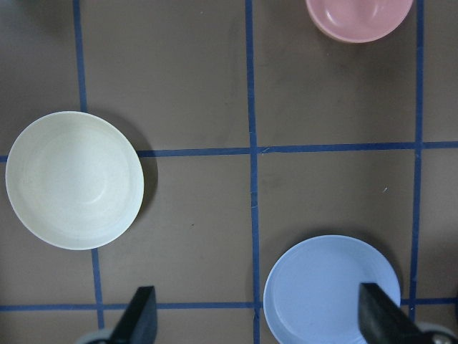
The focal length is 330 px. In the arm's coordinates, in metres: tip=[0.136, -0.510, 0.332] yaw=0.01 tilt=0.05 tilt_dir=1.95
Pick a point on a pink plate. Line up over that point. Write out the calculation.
Pink plate: pixel (347, 21)
Where the gripper would land: (243, 200)
Error right in the image ≈ 0.148 m
Error up in the image ≈ 0.251 m
Image right, in the arm's axes = (cos(yaw), sin(yaw)) = (cos(0.01), sin(0.01)) = (1.000, 0.010)
Image up, in the arm's axes = (-sin(yaw), cos(yaw)) = (-0.010, 1.000)
Move = error right × image right + error up × image up = 0.148 × (1.000, 0.010) + 0.251 × (-0.010, 1.000) = (0.145, 0.252) m
Goal = tip + move = (0.136, -0.510) + (0.145, 0.252) = (0.281, -0.258) m
Distance to move = √(0.145² + 0.252²) = 0.291 m
Lined up already (within 0.02 m)? 0.291 ≥ 0.02, so no
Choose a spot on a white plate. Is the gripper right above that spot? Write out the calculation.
White plate: pixel (74, 177)
Where the gripper would land: (243, 200)
Error right in the image ≈ -0.252 m
Error up in the image ≈ 0.040 m
Image right, in the arm's axes = (cos(yaw), sin(yaw)) = (cos(0.01), sin(0.01)) = (1.000, 0.010)
Image up, in the arm's axes = (-sin(yaw), cos(yaw)) = (-0.010, 1.000)
Move = error right × image right + error up × image up = -0.252 × (1.000, 0.010) + 0.040 × (-0.010, 1.000) = (-0.252, 0.037) m
Goal = tip + move = (0.136, -0.510) + (-0.252, 0.037) = (-0.116, -0.473) m
Distance to move = √((-0.252)² + 0.037²) = 0.255 m
Lined up (within 0.02 m)? 0.255 ≥ 0.02, so no
